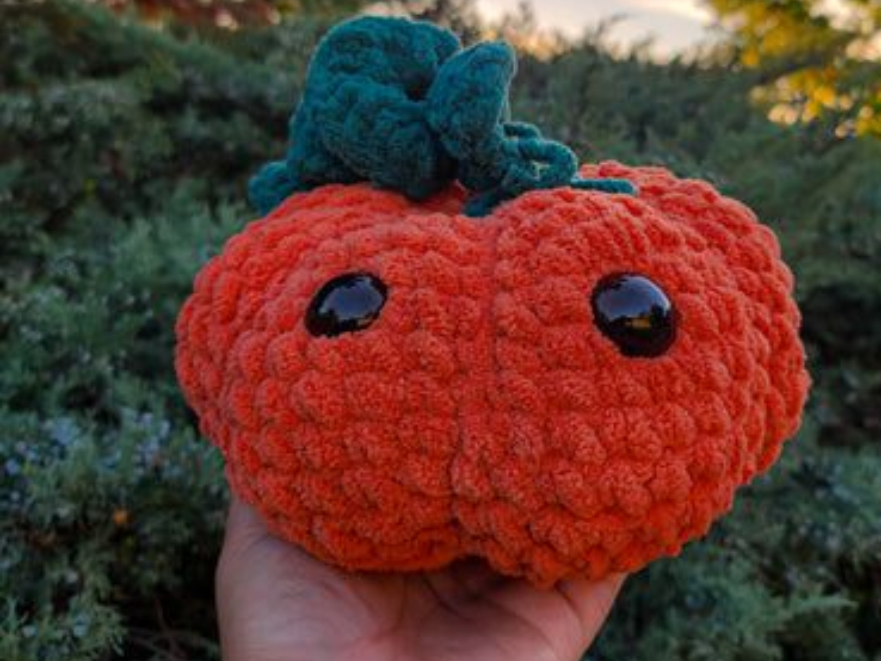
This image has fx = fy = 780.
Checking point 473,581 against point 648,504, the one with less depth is point 648,504.
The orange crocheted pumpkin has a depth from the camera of 8.7 inches.
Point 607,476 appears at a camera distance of 8.3 inches.
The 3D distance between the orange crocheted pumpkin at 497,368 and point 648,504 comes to 2.2 inches.
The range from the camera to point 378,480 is 8.5 inches.
